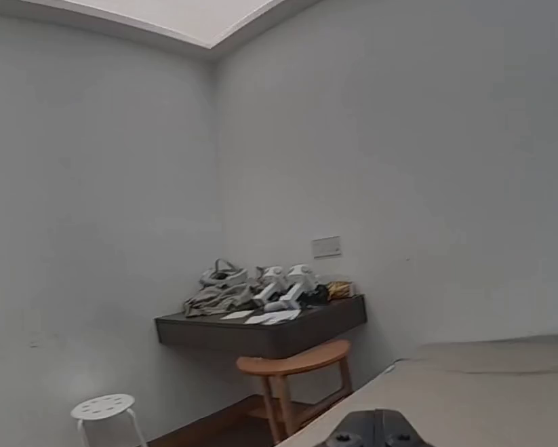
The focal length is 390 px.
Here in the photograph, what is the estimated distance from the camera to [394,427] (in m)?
0.09

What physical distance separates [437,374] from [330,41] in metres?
1.69

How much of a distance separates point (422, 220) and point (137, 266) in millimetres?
1464

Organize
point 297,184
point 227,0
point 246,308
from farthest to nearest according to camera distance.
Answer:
point 227,0, point 297,184, point 246,308

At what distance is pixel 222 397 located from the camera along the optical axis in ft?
7.29

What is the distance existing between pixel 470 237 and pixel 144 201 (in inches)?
66.06

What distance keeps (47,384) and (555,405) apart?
1.98 metres

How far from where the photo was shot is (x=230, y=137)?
7.972 feet

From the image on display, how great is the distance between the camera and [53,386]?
5.049ft

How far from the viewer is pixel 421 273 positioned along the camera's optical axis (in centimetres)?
158.6

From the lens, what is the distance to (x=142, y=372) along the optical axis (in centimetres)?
190.5

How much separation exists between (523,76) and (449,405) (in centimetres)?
126.6

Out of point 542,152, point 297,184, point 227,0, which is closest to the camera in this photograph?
point 542,152

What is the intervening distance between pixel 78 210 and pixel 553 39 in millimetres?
2273

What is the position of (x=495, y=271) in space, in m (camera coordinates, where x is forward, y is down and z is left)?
(1.354, 0.190, -0.858)

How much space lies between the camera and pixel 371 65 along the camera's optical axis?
1733 millimetres

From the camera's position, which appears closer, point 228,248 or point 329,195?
point 329,195

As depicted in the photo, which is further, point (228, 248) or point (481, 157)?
point (228, 248)

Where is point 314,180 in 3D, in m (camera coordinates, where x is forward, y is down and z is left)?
(1.980, -0.224, -0.181)

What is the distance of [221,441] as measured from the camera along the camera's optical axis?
1958 mm

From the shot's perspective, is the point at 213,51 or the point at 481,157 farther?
the point at 213,51

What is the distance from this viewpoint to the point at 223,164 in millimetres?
2483

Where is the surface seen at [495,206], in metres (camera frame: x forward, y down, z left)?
(1.353, -0.076, -0.847)
